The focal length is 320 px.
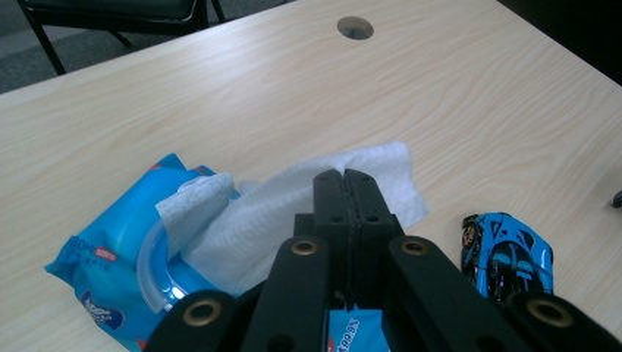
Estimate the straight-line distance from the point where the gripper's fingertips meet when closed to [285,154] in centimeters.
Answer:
20.3

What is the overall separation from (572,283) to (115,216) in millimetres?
364

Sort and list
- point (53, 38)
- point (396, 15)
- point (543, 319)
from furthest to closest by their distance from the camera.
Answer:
point (53, 38) > point (396, 15) > point (543, 319)

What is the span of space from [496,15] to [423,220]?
37.7 centimetres

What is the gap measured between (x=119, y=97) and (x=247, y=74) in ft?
0.438

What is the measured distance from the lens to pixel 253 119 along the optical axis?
32.8 centimetres

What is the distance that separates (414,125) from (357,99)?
0.069 metres

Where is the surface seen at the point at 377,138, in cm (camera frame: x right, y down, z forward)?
(6.9, -3.9, 33.3)

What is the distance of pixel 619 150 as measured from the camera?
0.363 metres

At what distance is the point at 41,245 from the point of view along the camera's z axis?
0.249 meters

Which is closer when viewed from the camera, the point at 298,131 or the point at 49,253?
the point at 49,253

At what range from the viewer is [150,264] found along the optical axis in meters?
0.169

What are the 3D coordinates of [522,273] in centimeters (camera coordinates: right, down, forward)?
(16.8, 7.7, 25.0)

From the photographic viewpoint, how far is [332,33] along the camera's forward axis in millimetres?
409

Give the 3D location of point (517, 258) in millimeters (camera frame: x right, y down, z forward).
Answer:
(168, 67, 257)

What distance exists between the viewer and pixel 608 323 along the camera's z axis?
0.265m

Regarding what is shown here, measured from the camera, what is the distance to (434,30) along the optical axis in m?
0.437

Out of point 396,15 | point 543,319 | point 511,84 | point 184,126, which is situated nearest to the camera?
point 543,319

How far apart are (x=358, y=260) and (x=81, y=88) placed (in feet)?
1.200

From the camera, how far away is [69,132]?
0.299m

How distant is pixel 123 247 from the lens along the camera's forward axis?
0.583 feet

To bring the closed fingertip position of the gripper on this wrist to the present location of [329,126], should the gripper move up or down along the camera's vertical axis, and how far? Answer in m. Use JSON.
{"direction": "up", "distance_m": 0.059}

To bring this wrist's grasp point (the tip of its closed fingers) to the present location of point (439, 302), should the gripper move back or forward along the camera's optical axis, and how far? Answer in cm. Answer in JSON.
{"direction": "back", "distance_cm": 5.8}

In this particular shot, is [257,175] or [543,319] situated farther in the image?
[257,175]

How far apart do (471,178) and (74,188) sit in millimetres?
371

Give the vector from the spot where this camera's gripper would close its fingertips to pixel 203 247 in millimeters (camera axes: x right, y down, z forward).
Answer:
(-67, 31, 57)

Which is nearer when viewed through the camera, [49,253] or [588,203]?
[49,253]
